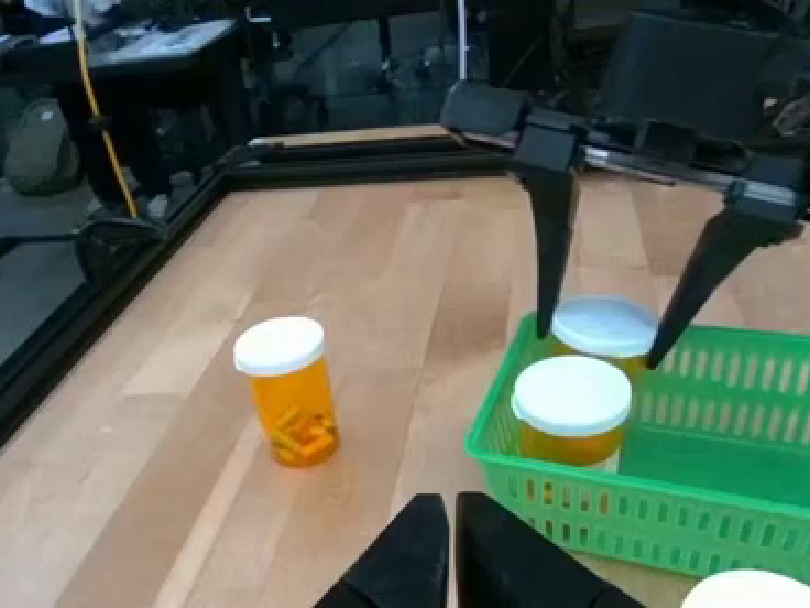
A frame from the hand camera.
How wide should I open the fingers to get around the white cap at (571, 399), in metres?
0.045

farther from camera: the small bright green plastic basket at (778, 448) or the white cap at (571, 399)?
small bright green plastic basket

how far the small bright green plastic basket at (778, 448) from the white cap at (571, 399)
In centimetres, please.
12.7

